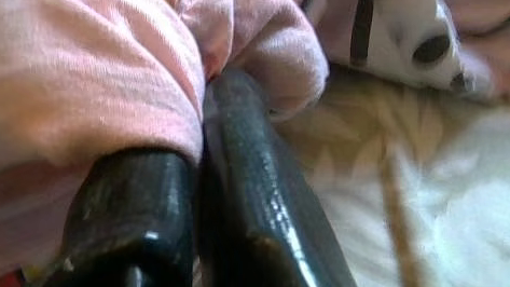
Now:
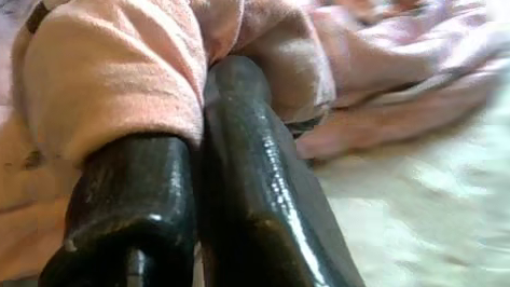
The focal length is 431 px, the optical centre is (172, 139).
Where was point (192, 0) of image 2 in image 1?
moved
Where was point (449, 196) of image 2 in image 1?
out of view
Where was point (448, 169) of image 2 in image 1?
out of view
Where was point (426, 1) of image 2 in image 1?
out of view
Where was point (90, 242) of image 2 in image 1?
on the gripper
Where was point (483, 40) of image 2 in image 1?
out of view
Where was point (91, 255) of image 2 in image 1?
on the gripper
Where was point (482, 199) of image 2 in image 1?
out of view
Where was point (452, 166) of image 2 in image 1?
out of view
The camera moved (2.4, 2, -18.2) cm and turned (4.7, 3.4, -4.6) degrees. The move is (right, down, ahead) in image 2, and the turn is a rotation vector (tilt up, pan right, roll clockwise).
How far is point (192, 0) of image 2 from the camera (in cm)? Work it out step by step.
In image 1: it moved, so can't triangulate
Depth by eye ≈ 9.1 cm
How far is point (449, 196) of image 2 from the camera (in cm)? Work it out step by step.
In image 1: out of view, so can't triangulate
Depth by eye ≈ 41.3 cm
